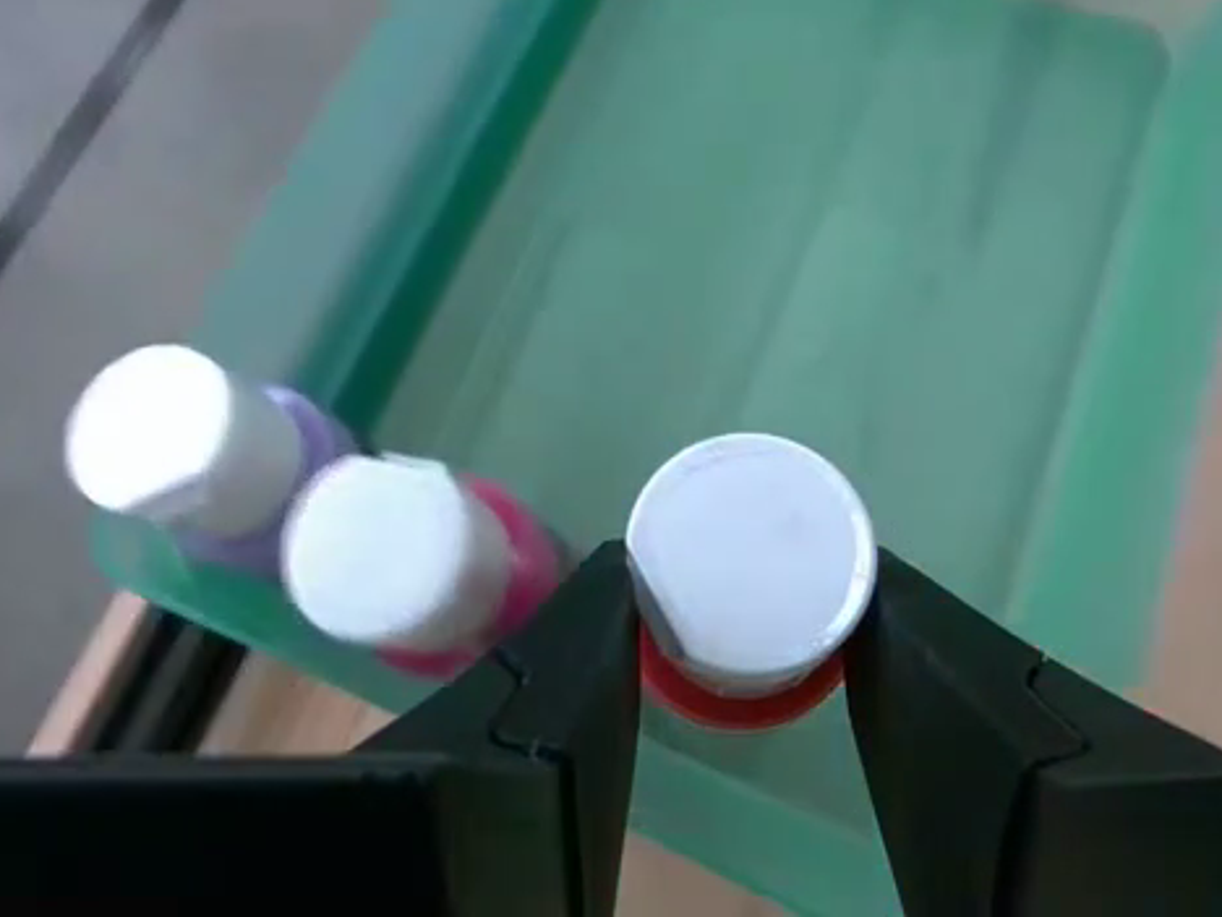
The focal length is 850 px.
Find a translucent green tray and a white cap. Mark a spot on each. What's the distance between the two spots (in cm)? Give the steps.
Translucent green tray: at (829, 210), depth ~ 23.2 cm
White cap: at (753, 549), depth ~ 8.8 cm
Gap in the image plane ~ 8.5 cm
Depth gap = 23.2 - 8.8 = 14.4 cm
Distance = sqrt(gap in the image plane**2 + depth gap**2) = sqrt(8.5**2 + 14.4**2) = 16.7 cm
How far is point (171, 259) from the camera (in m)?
1.32
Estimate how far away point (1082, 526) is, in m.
0.20
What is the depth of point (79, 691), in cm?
20.6
